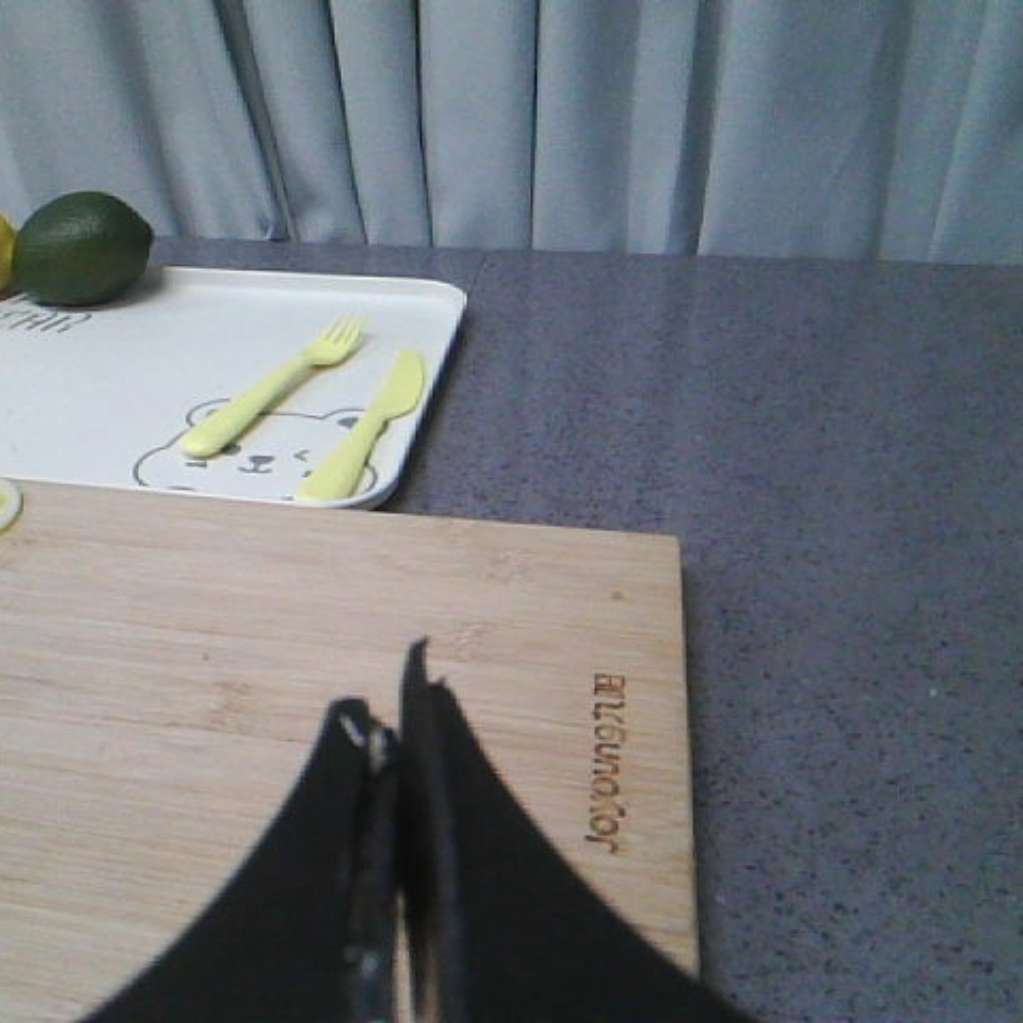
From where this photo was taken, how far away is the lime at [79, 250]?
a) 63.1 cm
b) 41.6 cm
a
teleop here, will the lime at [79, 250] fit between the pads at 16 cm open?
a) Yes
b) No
a
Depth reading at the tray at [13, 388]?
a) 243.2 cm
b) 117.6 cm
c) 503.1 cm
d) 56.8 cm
d
